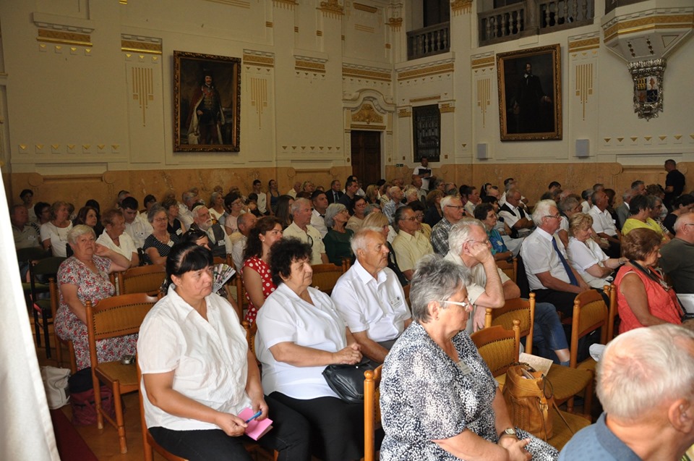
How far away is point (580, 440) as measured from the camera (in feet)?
5.70

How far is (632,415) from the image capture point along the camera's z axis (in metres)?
1.61

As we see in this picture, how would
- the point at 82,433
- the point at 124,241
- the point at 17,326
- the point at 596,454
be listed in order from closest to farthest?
the point at 17,326
the point at 596,454
the point at 82,433
the point at 124,241

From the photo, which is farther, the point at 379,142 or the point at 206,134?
the point at 379,142

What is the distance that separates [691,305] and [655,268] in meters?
0.48

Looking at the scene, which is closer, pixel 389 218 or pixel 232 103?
pixel 389 218

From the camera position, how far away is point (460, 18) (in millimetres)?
14391

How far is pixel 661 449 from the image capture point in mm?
1626

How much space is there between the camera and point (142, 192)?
1169cm

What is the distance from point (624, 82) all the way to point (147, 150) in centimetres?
987

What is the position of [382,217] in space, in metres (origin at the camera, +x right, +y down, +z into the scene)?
(0.34, -0.12, 5.41)

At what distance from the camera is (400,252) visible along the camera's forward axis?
19.0 ft

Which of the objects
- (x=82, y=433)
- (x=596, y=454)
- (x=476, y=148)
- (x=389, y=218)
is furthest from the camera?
(x=476, y=148)

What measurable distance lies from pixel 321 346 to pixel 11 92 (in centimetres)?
937

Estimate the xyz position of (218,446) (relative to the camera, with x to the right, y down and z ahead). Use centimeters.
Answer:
(-59, 100, 263)

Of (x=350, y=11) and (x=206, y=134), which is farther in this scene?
(x=350, y=11)

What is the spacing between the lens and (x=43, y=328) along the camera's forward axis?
5996 mm

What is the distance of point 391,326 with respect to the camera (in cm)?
387

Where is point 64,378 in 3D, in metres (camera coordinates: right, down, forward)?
(-2.14, 1.12, 4.33)

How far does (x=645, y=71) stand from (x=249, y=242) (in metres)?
9.85

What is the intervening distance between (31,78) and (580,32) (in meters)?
10.9

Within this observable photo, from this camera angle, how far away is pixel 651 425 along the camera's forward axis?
162 centimetres

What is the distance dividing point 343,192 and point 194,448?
11616mm
